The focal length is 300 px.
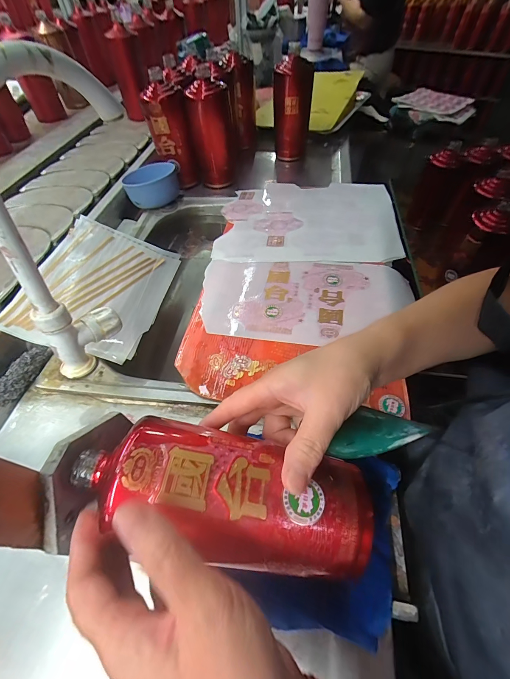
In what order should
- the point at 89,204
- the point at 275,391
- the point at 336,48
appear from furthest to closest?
the point at 336,48 → the point at 89,204 → the point at 275,391

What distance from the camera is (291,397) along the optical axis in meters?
0.215

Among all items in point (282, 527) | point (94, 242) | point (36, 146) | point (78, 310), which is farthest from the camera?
point (36, 146)

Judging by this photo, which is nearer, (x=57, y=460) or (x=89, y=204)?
(x=57, y=460)

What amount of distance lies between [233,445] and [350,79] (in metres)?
0.942

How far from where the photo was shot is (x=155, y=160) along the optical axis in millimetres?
583

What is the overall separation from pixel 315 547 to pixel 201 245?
19.94 inches

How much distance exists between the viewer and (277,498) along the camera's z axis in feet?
0.602

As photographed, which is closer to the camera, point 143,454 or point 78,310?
point 143,454

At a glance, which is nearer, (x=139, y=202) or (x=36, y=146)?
(x=139, y=202)

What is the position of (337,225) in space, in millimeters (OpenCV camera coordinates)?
(141, -195, 509)

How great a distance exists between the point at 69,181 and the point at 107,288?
309 millimetres

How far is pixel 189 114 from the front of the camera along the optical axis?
0.530 metres

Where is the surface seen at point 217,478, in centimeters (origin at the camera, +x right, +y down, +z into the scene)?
(-2.3, 8.5, 18.1)

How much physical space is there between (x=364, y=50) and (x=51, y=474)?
1489 millimetres

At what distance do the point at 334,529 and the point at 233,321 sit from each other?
27.5 centimetres

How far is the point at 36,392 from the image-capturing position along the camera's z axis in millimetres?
363

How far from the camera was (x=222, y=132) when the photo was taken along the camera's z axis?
56.1 cm

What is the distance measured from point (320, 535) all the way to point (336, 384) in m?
0.093

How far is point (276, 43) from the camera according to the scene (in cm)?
80.3

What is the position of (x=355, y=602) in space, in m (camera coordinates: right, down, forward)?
(0.069, 0.180, 0.203)

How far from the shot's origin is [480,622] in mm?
182

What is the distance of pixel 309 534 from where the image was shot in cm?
18.0
